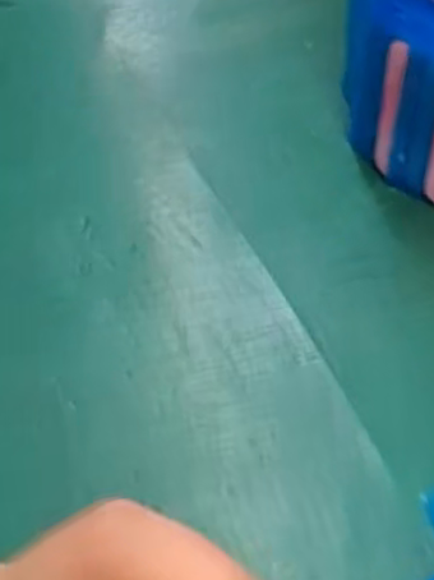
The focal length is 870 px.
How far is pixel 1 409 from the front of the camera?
0.229 meters

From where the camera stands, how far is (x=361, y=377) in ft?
0.761

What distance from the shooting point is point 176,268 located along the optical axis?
250 mm

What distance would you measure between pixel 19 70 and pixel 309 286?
0.444ft

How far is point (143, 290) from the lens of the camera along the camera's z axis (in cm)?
24.7

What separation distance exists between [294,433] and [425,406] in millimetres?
35

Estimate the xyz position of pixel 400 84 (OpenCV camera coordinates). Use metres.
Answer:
(0.051, -0.057, 0.237)

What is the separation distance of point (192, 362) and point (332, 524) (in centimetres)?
5.4

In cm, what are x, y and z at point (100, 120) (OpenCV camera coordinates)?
(-3.9, -5.6, 28.5)

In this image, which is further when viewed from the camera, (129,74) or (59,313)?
(129,74)

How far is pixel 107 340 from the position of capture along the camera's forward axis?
0.239 meters

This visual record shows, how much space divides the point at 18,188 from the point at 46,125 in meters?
0.027

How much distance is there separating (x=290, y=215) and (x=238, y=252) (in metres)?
0.021

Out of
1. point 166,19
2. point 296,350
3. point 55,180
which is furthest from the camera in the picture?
point 166,19

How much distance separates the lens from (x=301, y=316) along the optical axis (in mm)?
242

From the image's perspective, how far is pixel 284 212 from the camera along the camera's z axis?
262mm

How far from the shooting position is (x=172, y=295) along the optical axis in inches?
9.63

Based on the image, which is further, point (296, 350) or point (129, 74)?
point (129, 74)

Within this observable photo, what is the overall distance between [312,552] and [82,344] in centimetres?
7.8

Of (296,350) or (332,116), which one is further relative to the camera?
(332,116)

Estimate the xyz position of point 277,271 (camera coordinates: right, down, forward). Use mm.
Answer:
(17, -6, 250)

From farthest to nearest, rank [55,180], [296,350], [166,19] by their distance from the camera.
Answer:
1. [166,19]
2. [55,180]
3. [296,350]

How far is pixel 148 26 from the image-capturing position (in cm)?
31.5
